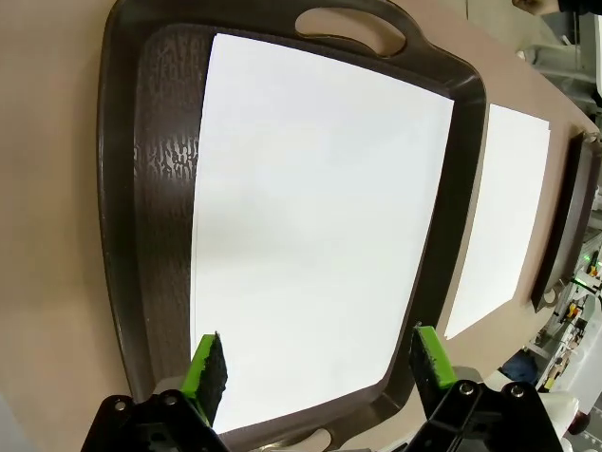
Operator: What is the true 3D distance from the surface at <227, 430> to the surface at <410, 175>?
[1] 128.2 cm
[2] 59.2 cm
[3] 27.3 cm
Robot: 3
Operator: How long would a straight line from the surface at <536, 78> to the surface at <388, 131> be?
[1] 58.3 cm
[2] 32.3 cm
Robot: 2
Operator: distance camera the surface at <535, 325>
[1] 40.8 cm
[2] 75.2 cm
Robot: 2
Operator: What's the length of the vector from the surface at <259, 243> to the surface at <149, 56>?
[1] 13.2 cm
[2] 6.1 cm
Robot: 1
